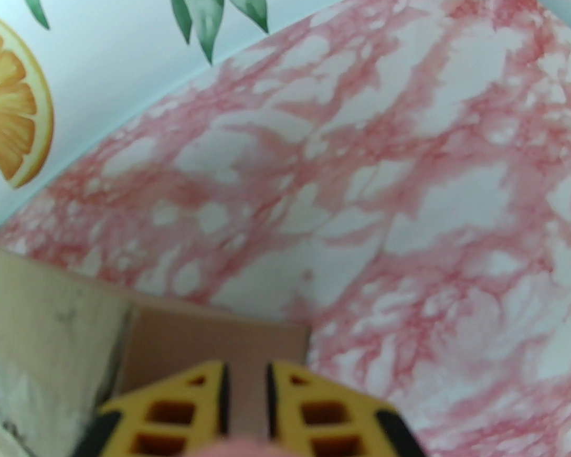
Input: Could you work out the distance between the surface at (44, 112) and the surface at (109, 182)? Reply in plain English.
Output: Roughly 5.8 inches in a straight line.
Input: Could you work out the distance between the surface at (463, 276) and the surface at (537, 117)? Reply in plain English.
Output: Roughly 6.1 inches in a straight line.
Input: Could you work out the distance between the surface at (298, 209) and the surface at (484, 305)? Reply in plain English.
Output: Roughly 6.2 inches in a straight line.
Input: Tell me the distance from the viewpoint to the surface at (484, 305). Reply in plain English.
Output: Roughly 7.8 inches from the viewpoint.
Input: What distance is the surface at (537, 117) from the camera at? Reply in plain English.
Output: Looks like 8.6 inches.
